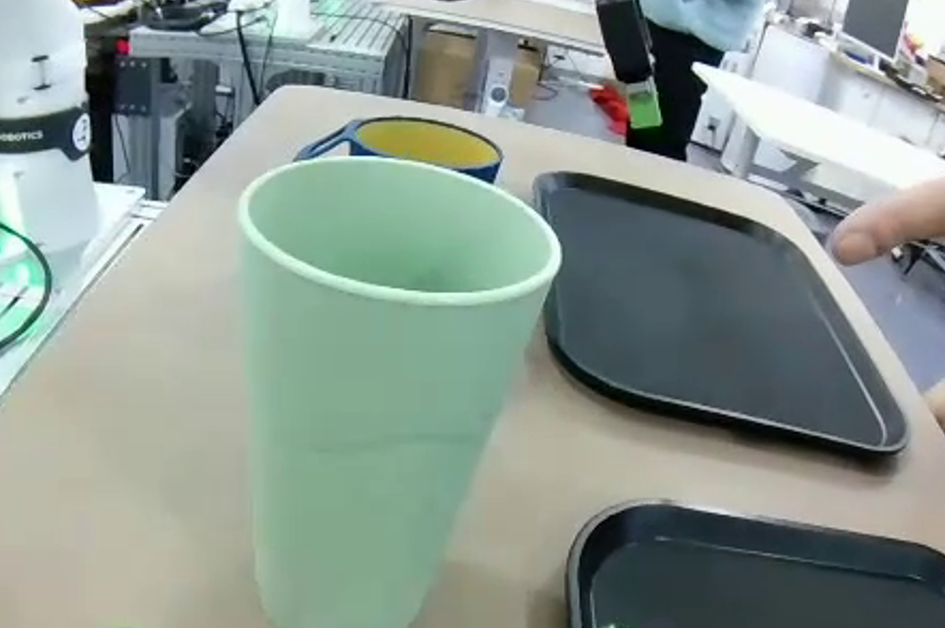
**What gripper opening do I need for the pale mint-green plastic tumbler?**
0.071 meters

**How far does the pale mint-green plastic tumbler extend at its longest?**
0.158 meters

